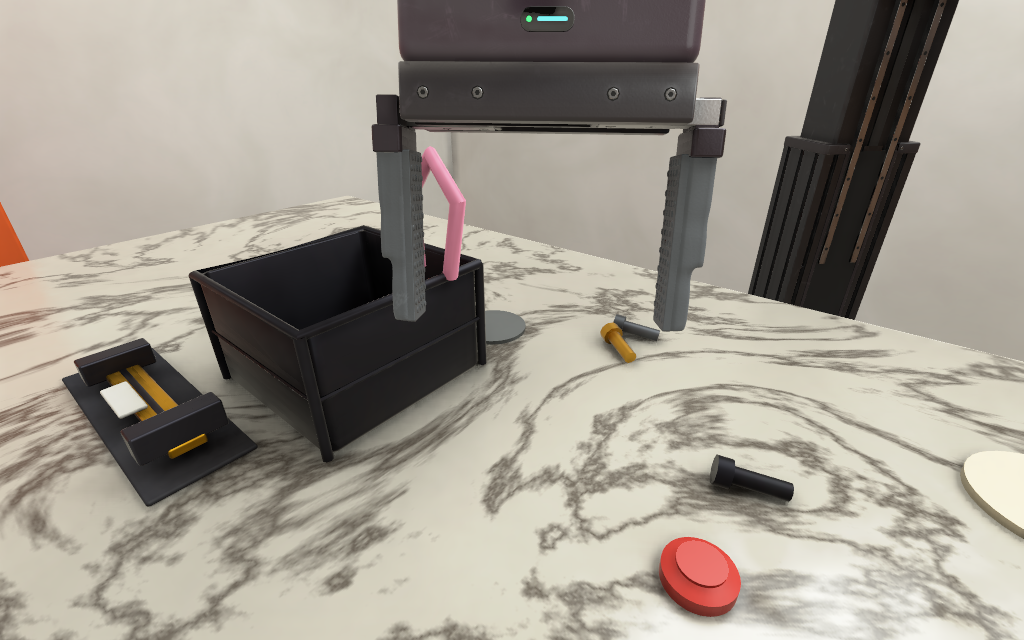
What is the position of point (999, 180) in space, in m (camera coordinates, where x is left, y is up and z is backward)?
(-1.139, 0.326, -1.114)

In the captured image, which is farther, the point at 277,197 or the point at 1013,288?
the point at 277,197

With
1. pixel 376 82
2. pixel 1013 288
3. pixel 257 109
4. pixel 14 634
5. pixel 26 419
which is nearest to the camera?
pixel 14 634

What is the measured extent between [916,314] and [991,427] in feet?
3.943

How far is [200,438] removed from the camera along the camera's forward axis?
33.1cm

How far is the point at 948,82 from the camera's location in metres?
1.110

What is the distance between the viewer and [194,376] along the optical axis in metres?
0.429

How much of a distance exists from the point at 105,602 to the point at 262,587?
0.255ft

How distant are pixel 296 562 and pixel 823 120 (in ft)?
3.069

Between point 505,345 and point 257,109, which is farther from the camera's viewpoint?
point 257,109

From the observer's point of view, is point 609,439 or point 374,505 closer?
point 374,505

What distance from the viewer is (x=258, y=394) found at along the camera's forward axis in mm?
385

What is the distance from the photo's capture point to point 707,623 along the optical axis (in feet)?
0.773

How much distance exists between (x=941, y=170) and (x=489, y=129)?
1461mm

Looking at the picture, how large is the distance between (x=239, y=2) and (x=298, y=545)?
168.0 centimetres

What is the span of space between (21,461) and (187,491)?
13.6 cm

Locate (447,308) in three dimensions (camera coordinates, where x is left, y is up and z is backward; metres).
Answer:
(0.052, 0.009, -0.385)

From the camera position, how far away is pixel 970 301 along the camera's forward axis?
48.21 inches

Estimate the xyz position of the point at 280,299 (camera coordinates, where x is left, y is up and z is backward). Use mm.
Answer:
(212, 19, -437)

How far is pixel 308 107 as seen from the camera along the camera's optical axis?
1.633m

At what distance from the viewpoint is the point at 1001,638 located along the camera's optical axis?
9.01 inches

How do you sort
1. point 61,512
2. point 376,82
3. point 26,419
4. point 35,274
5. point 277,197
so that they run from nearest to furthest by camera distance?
point 61,512 → point 26,419 → point 35,274 → point 277,197 → point 376,82

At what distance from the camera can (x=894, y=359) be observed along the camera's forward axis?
45.1cm
